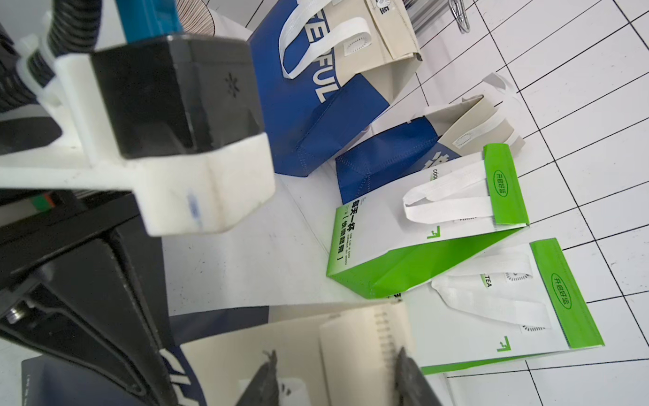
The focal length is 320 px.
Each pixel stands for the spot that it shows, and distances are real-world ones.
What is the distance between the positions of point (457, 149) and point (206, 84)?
1.453 feet

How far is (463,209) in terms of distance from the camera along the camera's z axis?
13.73 inches

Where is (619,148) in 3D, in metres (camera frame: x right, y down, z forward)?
(0.440, -0.076, 0.450)

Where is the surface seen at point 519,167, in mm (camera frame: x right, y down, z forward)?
(348, -59, 546)

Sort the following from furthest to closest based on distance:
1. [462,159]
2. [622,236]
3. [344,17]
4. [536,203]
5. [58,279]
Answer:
[536,203], [622,236], [462,159], [344,17], [58,279]

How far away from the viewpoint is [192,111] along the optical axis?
8.1 centimetres

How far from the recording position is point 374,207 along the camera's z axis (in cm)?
45.8

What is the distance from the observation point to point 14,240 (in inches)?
4.08

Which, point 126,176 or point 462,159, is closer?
point 126,176

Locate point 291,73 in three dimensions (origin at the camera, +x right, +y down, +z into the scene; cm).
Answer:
(-3.9, -14.6, 38.1)

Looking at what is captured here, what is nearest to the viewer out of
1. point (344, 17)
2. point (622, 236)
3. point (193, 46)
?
point (193, 46)

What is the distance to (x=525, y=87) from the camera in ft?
1.806

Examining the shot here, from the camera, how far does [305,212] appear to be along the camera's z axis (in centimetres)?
49.5

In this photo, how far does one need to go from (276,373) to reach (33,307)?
111 millimetres

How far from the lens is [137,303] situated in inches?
5.29

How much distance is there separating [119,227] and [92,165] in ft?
0.154

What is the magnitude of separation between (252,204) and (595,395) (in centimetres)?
60.3

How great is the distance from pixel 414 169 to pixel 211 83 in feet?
1.396

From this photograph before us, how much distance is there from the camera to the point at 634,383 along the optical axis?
1.367 ft

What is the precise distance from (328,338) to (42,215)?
0.345 ft

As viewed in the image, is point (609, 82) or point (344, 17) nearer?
point (344, 17)

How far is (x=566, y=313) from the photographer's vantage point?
343 millimetres

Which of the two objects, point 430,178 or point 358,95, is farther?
point 430,178
